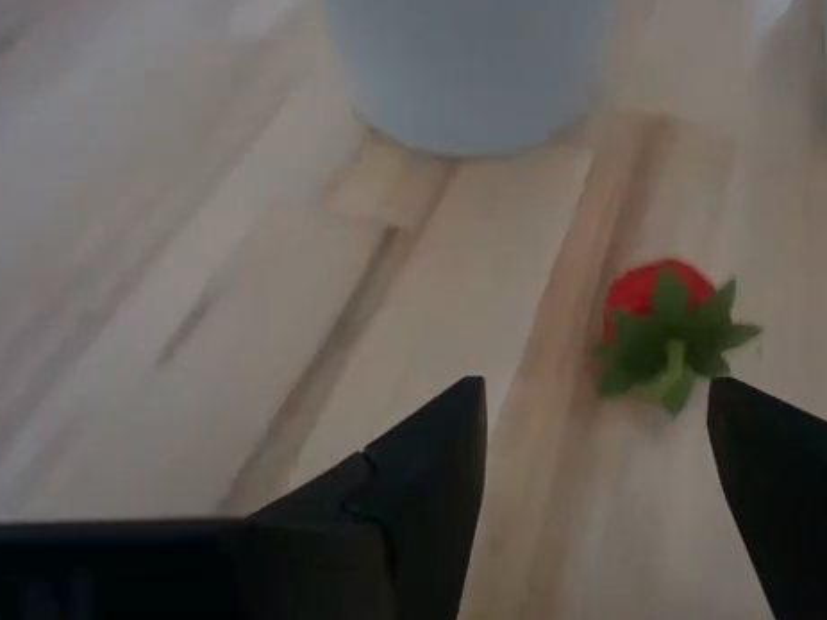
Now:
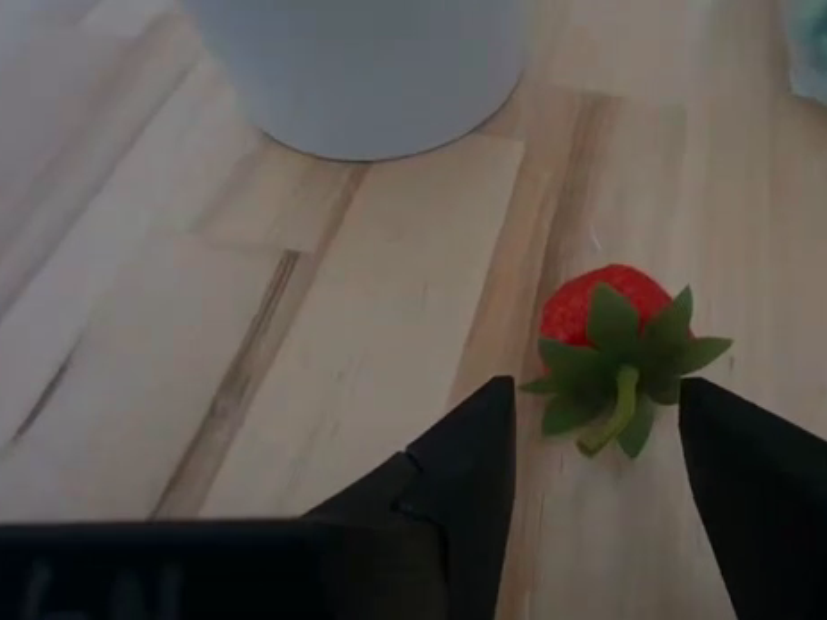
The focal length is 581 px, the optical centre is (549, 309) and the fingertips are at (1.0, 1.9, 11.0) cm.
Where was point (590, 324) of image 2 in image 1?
[652, 302]
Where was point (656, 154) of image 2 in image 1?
[707, 173]
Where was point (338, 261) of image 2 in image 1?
[432, 240]
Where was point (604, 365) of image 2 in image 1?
[658, 337]
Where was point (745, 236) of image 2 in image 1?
[780, 248]
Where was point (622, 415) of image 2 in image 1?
[670, 377]
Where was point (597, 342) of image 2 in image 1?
[656, 317]
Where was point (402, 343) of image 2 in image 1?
[484, 310]
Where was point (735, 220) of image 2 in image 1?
[772, 233]
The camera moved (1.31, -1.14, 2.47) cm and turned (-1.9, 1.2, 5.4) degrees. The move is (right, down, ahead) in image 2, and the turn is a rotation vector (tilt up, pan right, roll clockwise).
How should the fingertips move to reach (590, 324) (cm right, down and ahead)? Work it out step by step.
Match in image 1: (652, 302)
Lens distortion: small
Corrected for the turn = (652, 302) rotated by (1.9, -1.2, -5.4) degrees = (638, 274)
Shift in y = 274 - 324 = -50 px
Pixels from centre = 274 - 309 = -35 px
Depth = (focal length * move down - pixels from centre * move ahead) / shift = (581 * (-1.14) - (-35) * 2.47) / (-50) = (-662.34 - (-86.45)) / (-50) = -575.89 / (-50) = 11.5 cm
Right of the camera = (x - centre x) * depth / focal length = (590 - 549) * 11.5 / 581 = 0.8 cm
Down from the camera = (y - centre y) * depth / focal length = (324 - 309) * 11.5 / 581 = 0.3 cm
From the fingertips = (right, down, depth) - fingertips = (0.8, 0.3, 11.5) - (1.0, 1.9, 11.0) = (-0.2, -1.6, 0.5) cm
Is that point where the fingertips would close? maybe
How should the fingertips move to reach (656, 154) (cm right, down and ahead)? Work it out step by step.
Match in image 1: (707, 173)
Lens distortion: small
Corrected for the turn = (707, 173) rotated by (1.9, -1.2, -5.4) degrees = (681, 140)
Shift in x = 681 - 656 = 25 px
Pixels from centre = 681 - 549 = 132 px
Depth = (focal length * move right - pixels from centre * move ahead) / shift = (581 * 1.31 - 132 * 2.47) / 25 = (761.11 - 326.04) / 25 = 435.07 / 25 = 17.4 cm
Right of the camera = (x - centre x) * depth / focal length = (656 - 549) * 17.4 / 581 = 3.2 cm
Down from the camera = (y - centre y) * depth / focal length = (154 - 309) * 17.4 / 581 = -4.6 cm
From the fingertips = (right, down, depth) - fingertips = (3.2, -4.6, 17.4) - (1.0, 1.9, 11.0) = (2.2, -6.5, 6.4) cm
Is that point where the fingertips would close? no
